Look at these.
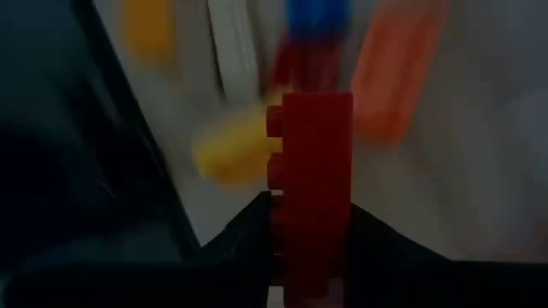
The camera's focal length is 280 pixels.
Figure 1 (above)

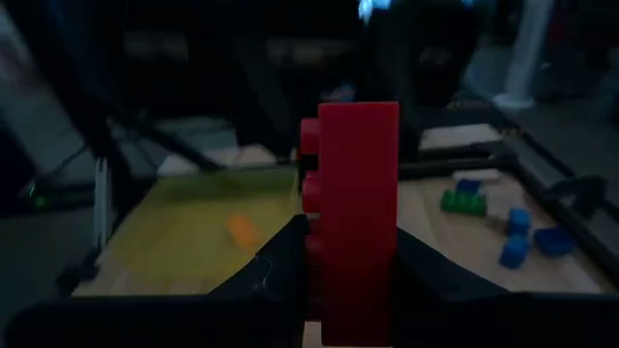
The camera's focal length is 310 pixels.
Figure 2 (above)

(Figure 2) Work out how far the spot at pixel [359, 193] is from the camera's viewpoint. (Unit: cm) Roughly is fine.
8 centimeters
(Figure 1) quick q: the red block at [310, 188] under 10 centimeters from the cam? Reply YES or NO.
YES
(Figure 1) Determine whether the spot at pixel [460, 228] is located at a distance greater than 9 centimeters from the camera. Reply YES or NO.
YES
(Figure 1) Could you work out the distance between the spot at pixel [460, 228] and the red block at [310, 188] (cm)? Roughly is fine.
12 centimeters
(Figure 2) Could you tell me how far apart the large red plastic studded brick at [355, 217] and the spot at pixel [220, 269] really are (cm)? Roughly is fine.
43 centimeters
